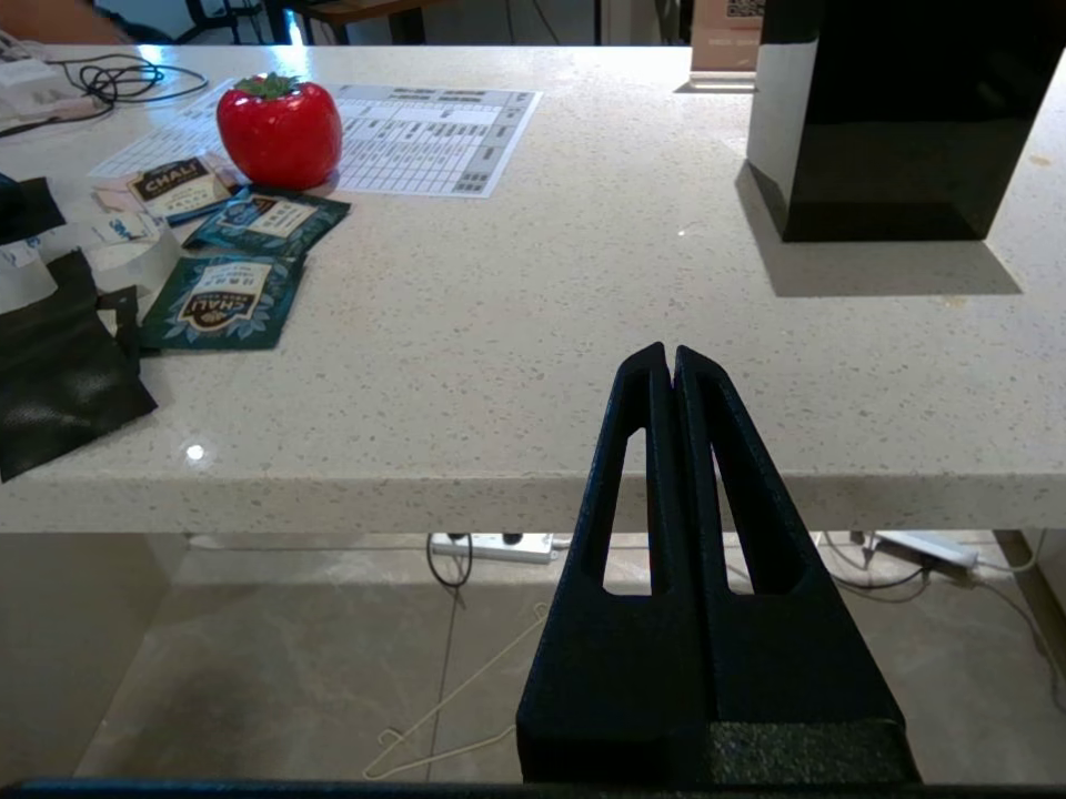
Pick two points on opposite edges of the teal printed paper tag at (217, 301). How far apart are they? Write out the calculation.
Physical span ~ 7.6 cm
Edges: (154, 301), (292, 301)
Span in the image = 292 - 154 = 138 px
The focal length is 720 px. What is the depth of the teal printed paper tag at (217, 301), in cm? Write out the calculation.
Depth = focal length * physical span / span in the image = 720 * 7.6 / 138 = 39.7 cm
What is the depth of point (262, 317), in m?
0.386
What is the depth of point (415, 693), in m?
1.133
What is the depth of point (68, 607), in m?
1.036
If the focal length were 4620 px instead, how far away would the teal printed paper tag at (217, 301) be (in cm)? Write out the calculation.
Depth = focal length * physical span / span in the image = 4620 * 7.6 / 138 = 254.4 cm
